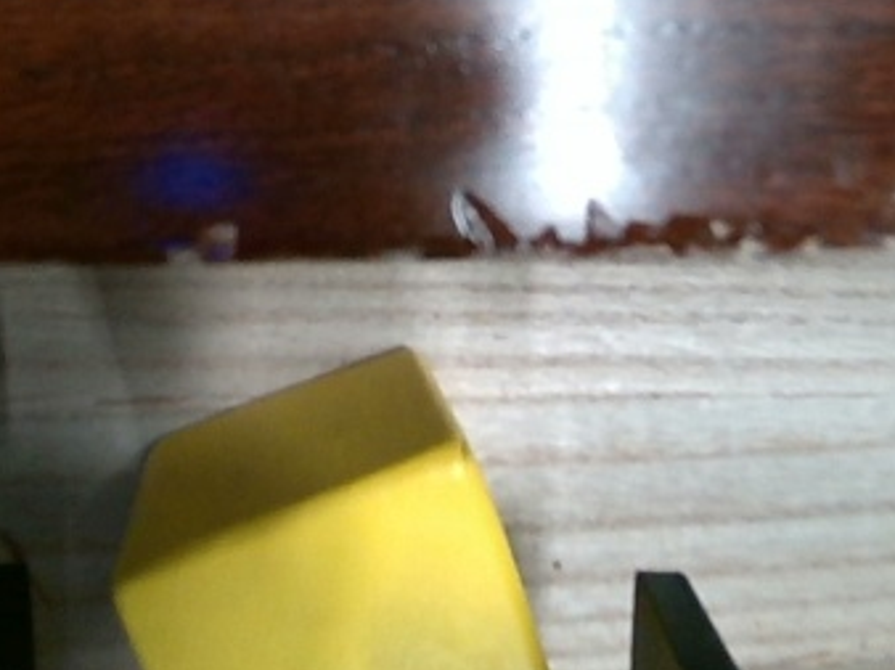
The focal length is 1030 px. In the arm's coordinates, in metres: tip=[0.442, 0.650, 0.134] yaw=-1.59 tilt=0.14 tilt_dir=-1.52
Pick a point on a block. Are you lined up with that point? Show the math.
Block: at (324, 605)
Going straight down, the gripper lands at: (341, 596)
Error right in the picture: about -0.005 m
Error up in the picture: about 0.014 m
Picture right, in the arm's axes = (cos(yaw), sin(yaw)) = (cos(-1.59), sin(-1.59)) = (-0.019, -1.000)
Picture up, in the arm's axes = (-sin(yaw), cos(yaw)) = (1.000, -0.019)
Move = error right * picture right + error up * picture up = -0.005 * (-0.019, -1.000) + 0.014 * (1.000, -0.019) = (0.014, 0.005) m
Goal = tip + move = (0.442, 0.650) + (0.014, 0.005) = (0.456, 0.655) m
Distance to move = sqrt(0.014^2 + 0.005^2) = 0.015 m
Lined up (within 0.02 m)? 0.015 < 0.02, so yes
